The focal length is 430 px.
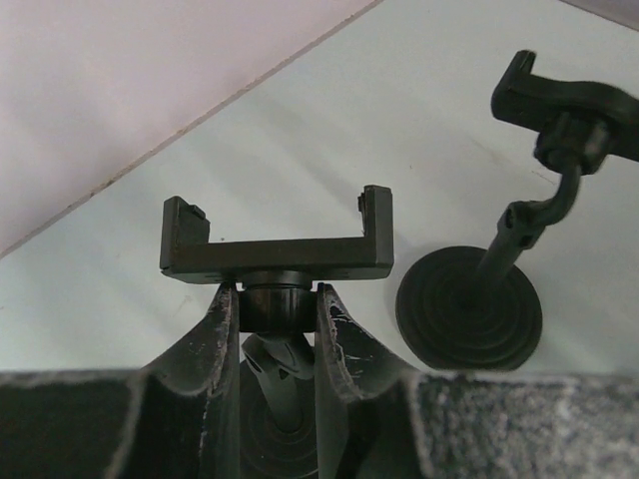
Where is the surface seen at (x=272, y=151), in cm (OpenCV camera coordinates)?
(-5.3, -9.6, 46.7)

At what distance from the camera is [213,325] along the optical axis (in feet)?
0.336

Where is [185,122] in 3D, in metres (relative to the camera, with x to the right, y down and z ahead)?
(-0.159, -0.139, 0.497)

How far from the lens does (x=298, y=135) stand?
475mm

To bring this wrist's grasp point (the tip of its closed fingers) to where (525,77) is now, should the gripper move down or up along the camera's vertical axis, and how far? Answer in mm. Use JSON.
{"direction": "up", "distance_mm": 89}

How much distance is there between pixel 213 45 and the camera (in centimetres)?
46.0

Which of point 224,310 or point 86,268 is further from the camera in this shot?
point 86,268

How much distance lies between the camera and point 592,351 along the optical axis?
33.8 cm

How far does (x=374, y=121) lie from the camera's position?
476 millimetres

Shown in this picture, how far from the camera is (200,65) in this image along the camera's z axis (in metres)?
0.464

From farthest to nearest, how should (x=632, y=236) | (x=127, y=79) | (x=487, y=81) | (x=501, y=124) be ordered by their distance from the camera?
1. (x=487, y=81)
2. (x=501, y=124)
3. (x=127, y=79)
4. (x=632, y=236)

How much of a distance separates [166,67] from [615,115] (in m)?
0.402

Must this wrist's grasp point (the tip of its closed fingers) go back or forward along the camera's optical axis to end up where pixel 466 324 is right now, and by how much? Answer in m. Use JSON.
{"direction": "forward", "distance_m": 0.194}

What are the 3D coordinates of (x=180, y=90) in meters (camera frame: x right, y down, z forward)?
(-0.155, -0.165, 0.465)

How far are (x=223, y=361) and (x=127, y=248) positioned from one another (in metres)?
0.378

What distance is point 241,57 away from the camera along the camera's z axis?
497mm

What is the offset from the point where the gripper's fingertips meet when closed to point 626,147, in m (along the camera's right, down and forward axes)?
(0.140, -0.057, 0.037)

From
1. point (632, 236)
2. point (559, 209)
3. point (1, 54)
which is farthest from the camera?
point (632, 236)

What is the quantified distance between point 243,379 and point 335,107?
0.438 meters

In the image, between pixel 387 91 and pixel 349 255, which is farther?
pixel 387 91

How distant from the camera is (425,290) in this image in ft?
1.179

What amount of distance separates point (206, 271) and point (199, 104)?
41.8cm

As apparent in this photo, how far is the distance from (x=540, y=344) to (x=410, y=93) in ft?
0.978

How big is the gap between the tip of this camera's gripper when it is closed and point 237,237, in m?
0.275

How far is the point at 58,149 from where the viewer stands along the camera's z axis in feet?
1.334

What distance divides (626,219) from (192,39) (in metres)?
0.448

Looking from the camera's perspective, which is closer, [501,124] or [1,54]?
[1,54]
